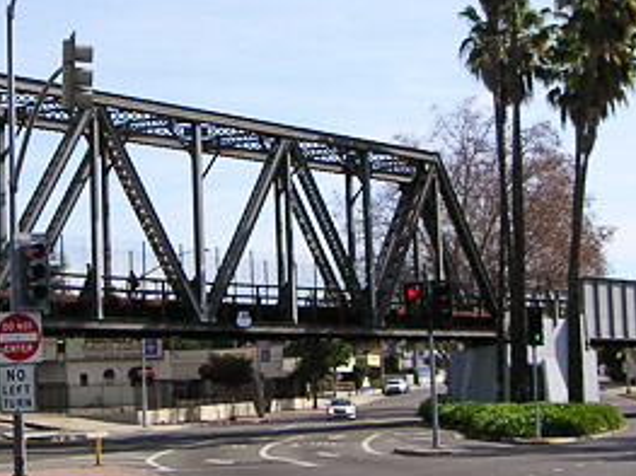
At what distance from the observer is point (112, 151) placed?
45.6 m

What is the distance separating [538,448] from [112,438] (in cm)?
2083

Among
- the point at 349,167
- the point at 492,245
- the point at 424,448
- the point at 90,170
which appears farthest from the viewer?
the point at 492,245

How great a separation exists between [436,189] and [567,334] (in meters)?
8.56

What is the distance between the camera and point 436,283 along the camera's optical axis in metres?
44.4

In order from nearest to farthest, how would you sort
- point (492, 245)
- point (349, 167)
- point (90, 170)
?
point (90, 170) → point (349, 167) → point (492, 245)

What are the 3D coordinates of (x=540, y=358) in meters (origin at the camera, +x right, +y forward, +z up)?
(9.69, 60.77, -5.26)

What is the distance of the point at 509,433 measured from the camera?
4165 cm

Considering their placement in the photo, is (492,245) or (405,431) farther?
(492,245)

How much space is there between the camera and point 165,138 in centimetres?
4955

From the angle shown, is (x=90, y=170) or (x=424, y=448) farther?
(x=90, y=170)

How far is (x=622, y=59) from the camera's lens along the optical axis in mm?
54536

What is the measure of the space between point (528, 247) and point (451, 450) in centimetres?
4347

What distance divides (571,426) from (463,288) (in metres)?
23.9

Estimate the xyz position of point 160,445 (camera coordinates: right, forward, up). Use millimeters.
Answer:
(-5023, 43999, -6630)

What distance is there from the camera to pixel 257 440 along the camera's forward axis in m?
46.2

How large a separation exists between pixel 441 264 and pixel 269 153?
1425cm

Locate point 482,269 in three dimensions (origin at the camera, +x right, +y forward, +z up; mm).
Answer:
(7199, 60831, -1365)

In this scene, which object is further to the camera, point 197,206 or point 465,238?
point 465,238

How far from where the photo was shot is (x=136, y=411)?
76.9 metres

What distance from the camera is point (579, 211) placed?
55404mm

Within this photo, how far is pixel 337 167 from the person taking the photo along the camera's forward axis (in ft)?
188

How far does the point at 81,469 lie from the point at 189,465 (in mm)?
4472
